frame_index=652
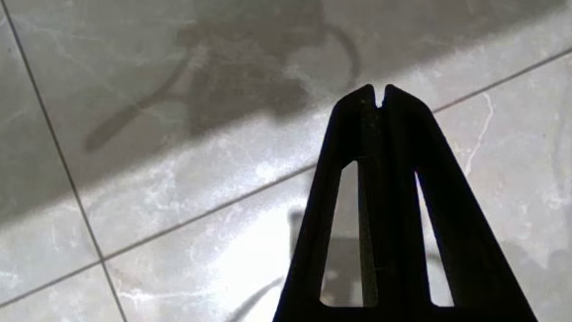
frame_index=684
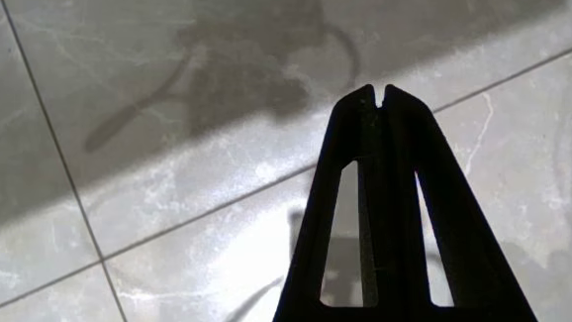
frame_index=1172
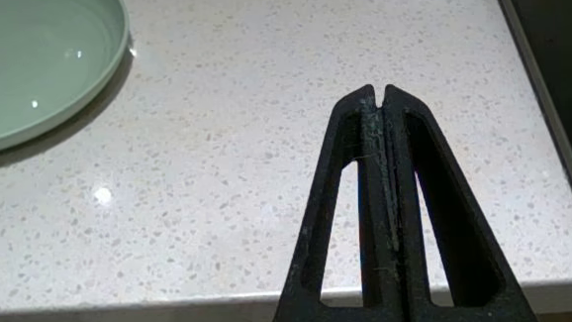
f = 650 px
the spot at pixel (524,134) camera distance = 415 mm.
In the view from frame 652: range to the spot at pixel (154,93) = 723 mm.
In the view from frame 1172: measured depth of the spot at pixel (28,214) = 384 mm.
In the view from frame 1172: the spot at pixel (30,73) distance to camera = 453 mm.
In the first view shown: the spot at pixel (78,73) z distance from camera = 731 mm.
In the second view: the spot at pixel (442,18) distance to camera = 719 mm.
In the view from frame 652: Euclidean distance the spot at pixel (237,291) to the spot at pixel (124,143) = 202 mm.
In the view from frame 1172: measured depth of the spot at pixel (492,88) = 447 mm.
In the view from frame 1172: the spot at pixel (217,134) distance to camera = 423 mm.
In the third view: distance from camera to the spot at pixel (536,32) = 481 mm.
